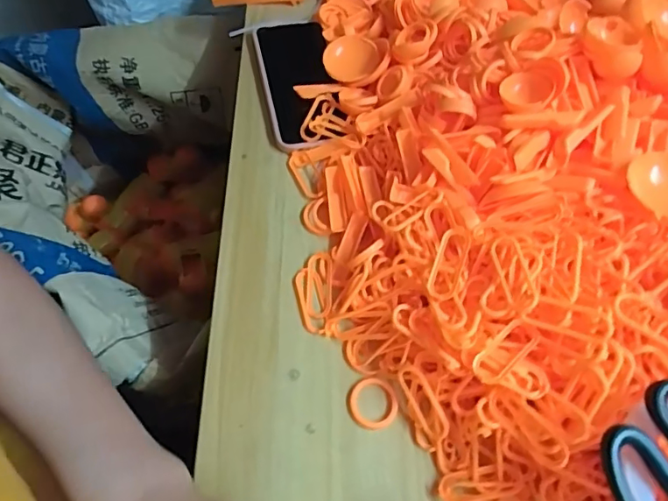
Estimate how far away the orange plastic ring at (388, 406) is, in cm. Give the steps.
Opposite edges: (372, 376), (372, 431)
True size ≈ 4.0 cm
Size in the image = 431 - 376 = 55 px
Focal length ≈ 510 px
Distance = focal length · true size / size in the image = 510 · 4.0 / 55 = 37.1 cm
